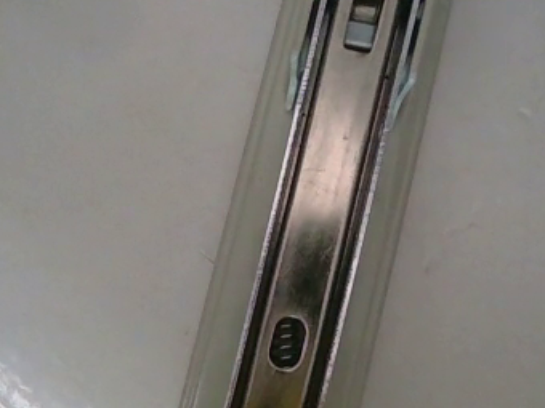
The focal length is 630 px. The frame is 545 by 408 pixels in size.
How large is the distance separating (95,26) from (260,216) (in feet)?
0.182

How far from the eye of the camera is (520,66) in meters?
0.134

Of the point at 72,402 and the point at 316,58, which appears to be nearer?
the point at 316,58

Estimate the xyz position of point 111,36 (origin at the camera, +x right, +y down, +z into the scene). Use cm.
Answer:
(-3.5, -3.6, 13.9)

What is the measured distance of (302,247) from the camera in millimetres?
105

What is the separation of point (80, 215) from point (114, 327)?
2.6 centimetres

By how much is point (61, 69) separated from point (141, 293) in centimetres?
5.3

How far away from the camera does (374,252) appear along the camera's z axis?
0.131m

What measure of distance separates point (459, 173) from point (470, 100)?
0.015m

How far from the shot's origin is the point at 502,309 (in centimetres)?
12.9

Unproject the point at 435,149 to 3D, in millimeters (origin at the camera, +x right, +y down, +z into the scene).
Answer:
(33, -11, 133)

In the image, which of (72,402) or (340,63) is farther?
(72,402)

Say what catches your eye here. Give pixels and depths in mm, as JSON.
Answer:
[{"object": "grey stapler", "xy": [329, 207], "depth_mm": 106}]

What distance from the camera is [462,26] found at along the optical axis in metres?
0.135

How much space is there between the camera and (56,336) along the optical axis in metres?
0.134

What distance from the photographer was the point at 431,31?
135mm

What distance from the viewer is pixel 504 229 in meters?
0.131

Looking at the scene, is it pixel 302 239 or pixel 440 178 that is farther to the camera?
pixel 440 178
